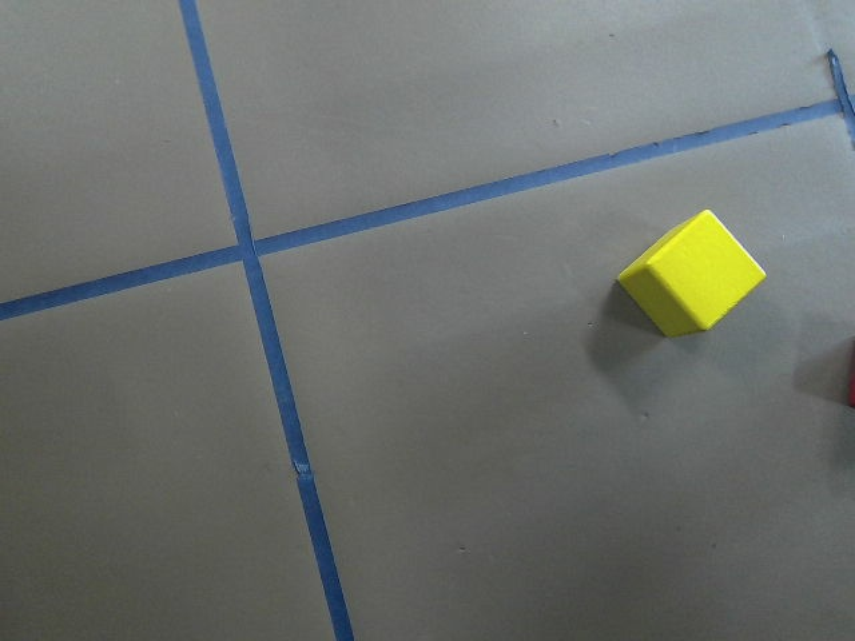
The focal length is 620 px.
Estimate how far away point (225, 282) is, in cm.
37.1
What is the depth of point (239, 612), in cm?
34.9
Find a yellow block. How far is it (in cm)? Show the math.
Location: (696, 273)
Opposite edges: (648, 315), (735, 239)
Span in the image = sqrt((735 - 648)**2 + (315 - 239)**2) = 116 px
Real span ~ 6.4 cm
Depth = focal length * real span / span in the image = 620 * 6.4 / 116 = 34.2 cm
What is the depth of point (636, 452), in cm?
37.5
